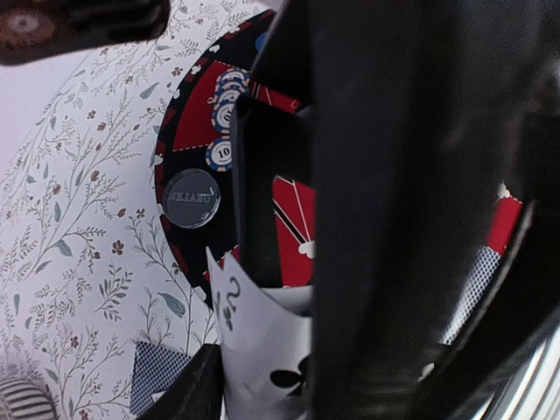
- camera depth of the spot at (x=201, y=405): 6.8 centimeters.
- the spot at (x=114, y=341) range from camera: 25.7 centimeters.
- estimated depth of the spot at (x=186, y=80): 34.0 centimeters.
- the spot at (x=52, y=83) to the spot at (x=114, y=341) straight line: 43.1 centimeters.
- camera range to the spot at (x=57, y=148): 35.3 centimeters.
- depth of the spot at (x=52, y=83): 38.3 centimeters.
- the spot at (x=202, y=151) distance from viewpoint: 30.3 centimeters.
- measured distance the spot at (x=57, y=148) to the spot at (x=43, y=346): 27.8 centimeters.
